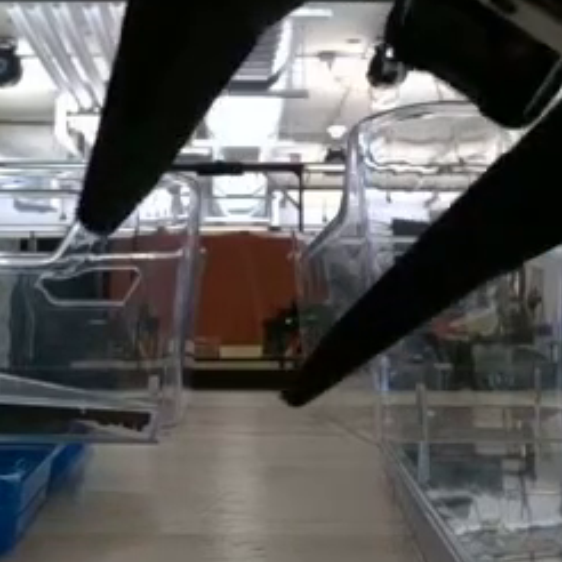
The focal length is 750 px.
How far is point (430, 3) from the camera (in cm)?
19.0
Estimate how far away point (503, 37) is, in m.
0.182
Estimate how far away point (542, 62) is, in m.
0.180
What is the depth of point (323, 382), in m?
0.122
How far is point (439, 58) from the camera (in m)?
0.203
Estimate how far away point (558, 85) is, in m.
0.180
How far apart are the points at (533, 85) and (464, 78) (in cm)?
2.0
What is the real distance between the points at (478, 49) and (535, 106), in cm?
2.1
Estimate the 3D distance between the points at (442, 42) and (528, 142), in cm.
10.4
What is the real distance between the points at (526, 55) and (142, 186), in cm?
10.2
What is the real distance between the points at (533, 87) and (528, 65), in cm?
0.7
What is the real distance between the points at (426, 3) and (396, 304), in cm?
10.9
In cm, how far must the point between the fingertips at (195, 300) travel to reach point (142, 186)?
2.6
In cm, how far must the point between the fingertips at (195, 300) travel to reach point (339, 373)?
3.1
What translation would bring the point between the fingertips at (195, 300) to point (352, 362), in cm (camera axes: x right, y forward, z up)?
2.6, -1.7, -0.9
